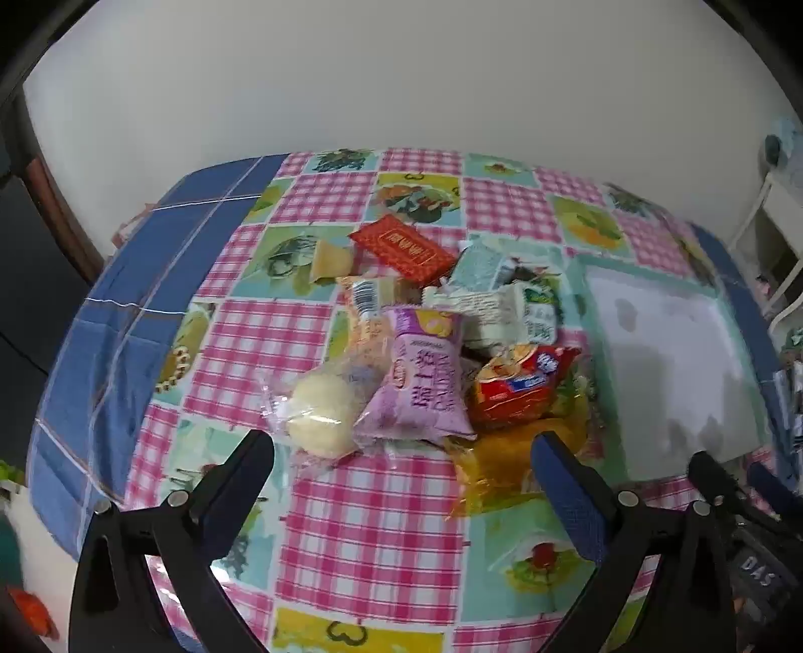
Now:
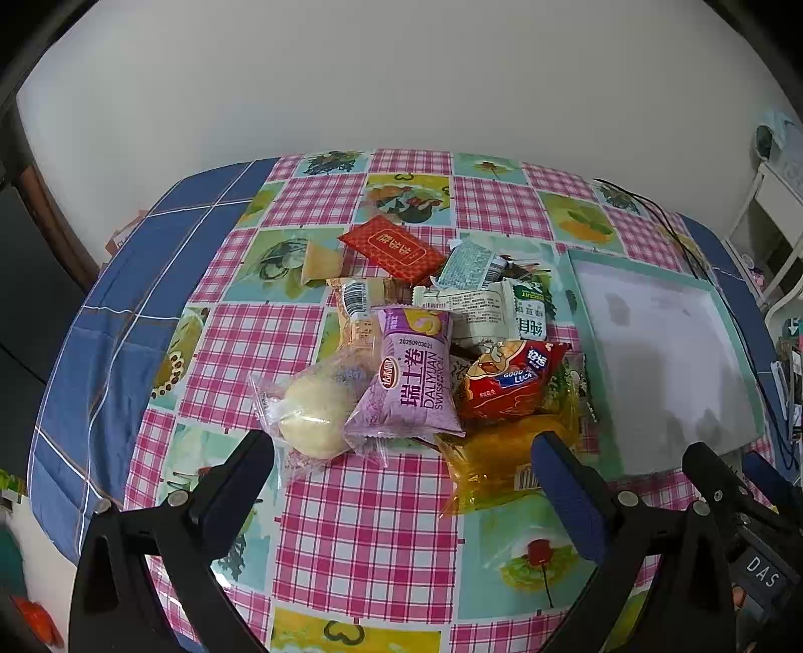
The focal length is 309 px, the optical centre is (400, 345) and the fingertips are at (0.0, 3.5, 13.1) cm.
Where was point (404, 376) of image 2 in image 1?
[415, 378]
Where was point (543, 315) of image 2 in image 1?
[553, 319]
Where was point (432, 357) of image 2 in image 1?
[444, 359]
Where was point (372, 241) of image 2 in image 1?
[382, 240]
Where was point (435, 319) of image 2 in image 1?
[446, 321]
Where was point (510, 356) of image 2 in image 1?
[520, 360]
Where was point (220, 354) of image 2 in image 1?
[226, 351]
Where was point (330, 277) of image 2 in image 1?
[340, 275]
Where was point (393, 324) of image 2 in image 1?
[404, 324]
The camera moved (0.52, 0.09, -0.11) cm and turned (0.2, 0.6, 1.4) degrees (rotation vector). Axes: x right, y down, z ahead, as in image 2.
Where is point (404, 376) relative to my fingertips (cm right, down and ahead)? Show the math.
In image 1: (415, 378)
Lens distortion: small
With the camera's turn undone = (415, 378) rotated by (-0.2, -0.6, -1.4) degrees = (413, 379)
Shift in x = 413 - 404 = 9 px, too small to triangulate
Estimated depth ≈ 16.9 cm
Right of the camera = (x - centre x) × depth / focal length = (404 - 400) × 16.9 / 309 = 0.2 cm
Down from the camera = (y - centre y) × depth / focal length = (376 - 345) × 16.9 / 309 = 1.7 cm
From the fingertips = (right, down, depth) - fingertips = (0.2, 1.7, 16.9) - (0.0, 3.5, 13.1) = (0.2, -1.8, 3.8) cm
Between the fingers? no
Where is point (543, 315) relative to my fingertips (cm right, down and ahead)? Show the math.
In image 1: (553, 319)
Lens distortion: small
With the camera's turn undone = (553, 319) rotated by (-0.2, -0.6, -1.4) degrees = (548, 317)
Shift in x = 548 - 543 = 5 px, too small to triangulate
Estimated depth ≈ 24.4 cm
Right of the camera ≈ 12.3 cm
Down from the camera ≈ -2.6 cm
From the fingertips = (right, down, depth) - fingertips = (12.3, -2.6, 24.4) - (0.0, 3.5, 13.1) = (12.3, -6.1, 11.3) cm
Between the fingers? no
